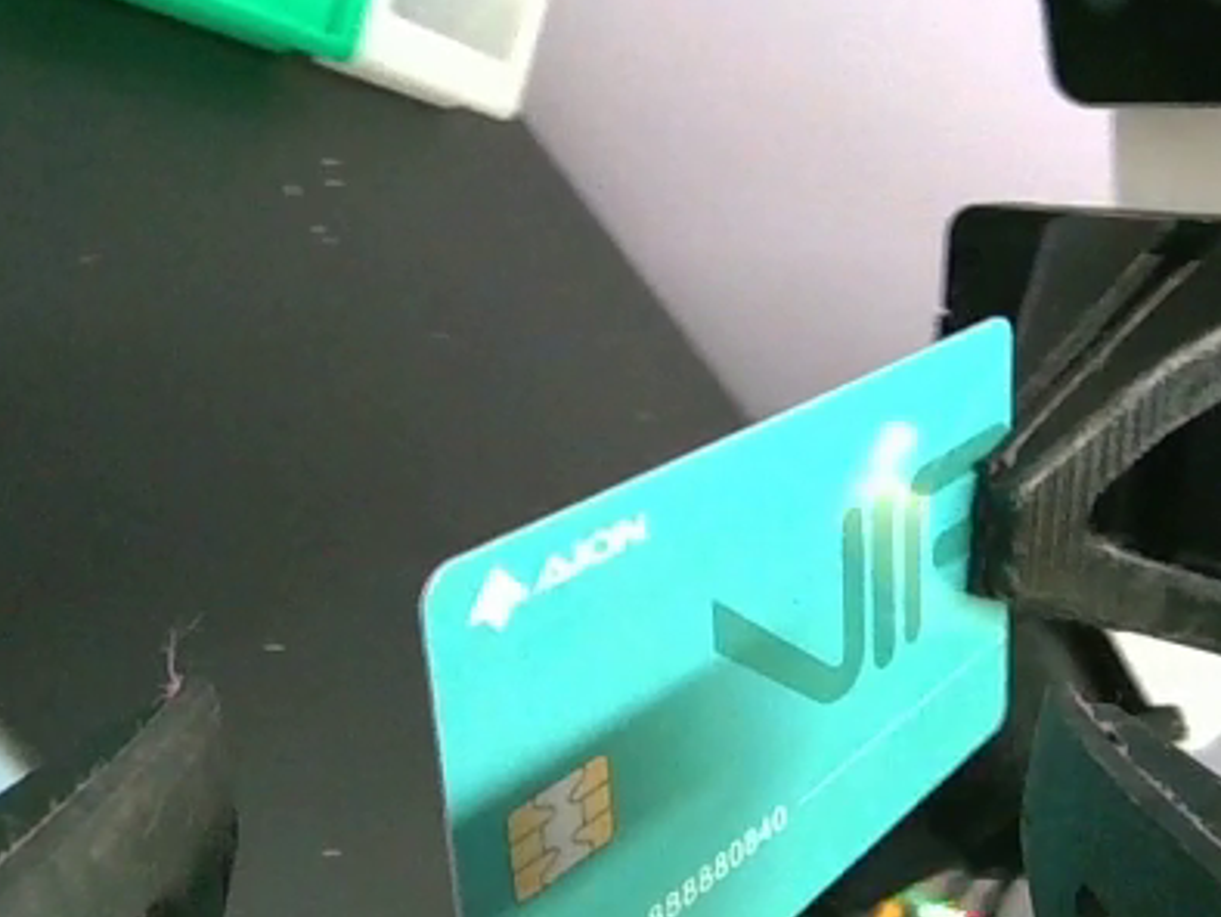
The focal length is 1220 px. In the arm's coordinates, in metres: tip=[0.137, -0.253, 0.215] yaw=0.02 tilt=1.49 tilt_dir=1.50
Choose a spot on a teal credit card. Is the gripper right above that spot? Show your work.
Teal credit card: at (714, 738)
Spot straight below the gripper: (623, 769)
Gap right in the image ≈ 0.010 m
Gap up in the image ≈ 0.008 m
Image right, in the arm's axes = (cos(yaw), sin(yaw)) = (cos(0.02), sin(0.02)) = (1.000, 0.020)
Image up, in the arm's axes = (-sin(yaw), cos(yaw)) = (-0.020, 1.000)
Move = gap right × image right + gap up × image up = 0.010 × (1.000, 0.020) + 0.008 × (-0.020, 1.000) = (0.010, 0.008) m
New position = tip + move = (0.137, -0.253) + (0.010, 0.008) = (0.147, -0.245) m
Distance to move = √(0.010² + 0.008²) = 0.013 m
Lined up (within 0.02 m)? 0.013 < 0.02, so yes
